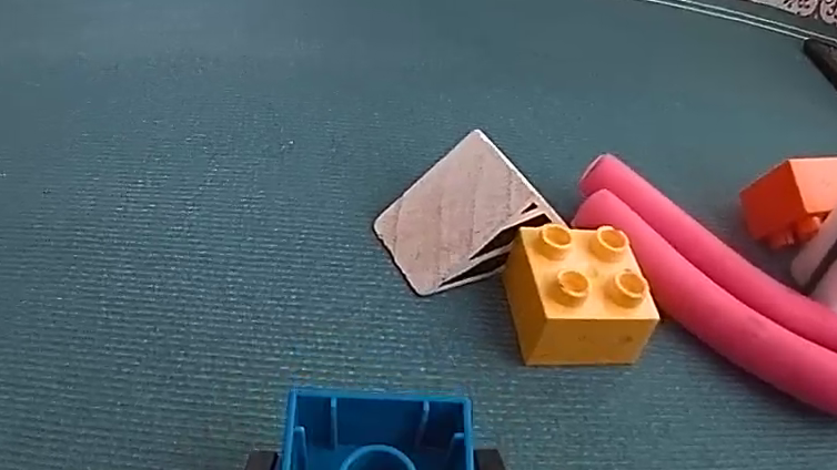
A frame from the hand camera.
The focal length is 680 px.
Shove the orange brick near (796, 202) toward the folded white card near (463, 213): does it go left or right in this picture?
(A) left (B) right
(A) left
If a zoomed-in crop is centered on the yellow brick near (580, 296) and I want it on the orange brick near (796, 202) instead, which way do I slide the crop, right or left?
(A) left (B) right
(B) right
